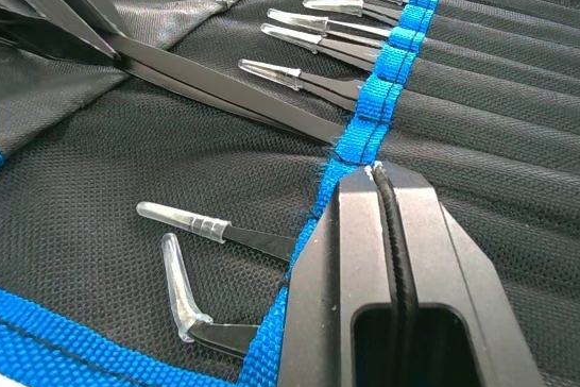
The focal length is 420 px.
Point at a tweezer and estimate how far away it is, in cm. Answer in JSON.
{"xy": [341, 93], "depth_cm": 14.4}
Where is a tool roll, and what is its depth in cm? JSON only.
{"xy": [490, 95], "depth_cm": 14.6}
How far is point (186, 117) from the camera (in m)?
0.133
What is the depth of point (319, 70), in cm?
15.6
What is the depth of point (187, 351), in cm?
8.9
